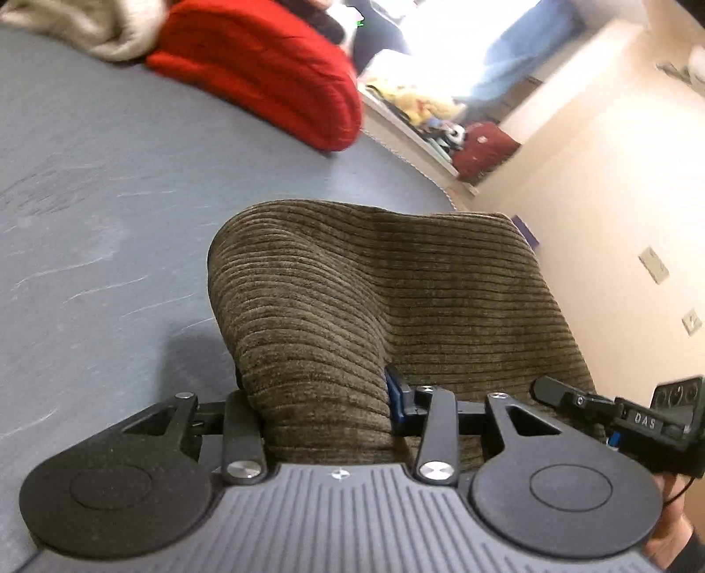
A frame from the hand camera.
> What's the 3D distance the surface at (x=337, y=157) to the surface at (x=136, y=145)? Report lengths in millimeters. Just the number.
540
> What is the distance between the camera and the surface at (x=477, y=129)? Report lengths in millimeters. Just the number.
1418
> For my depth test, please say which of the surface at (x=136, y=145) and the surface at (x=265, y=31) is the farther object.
surface at (x=265, y=31)
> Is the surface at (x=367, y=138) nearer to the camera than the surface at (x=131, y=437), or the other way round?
surface at (x=131, y=437)
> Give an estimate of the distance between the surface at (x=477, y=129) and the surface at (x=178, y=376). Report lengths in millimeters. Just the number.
1710
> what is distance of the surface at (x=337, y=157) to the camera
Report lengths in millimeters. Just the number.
773
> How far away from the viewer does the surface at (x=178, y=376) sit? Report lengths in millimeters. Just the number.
211
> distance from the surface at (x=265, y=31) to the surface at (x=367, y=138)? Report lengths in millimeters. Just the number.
768
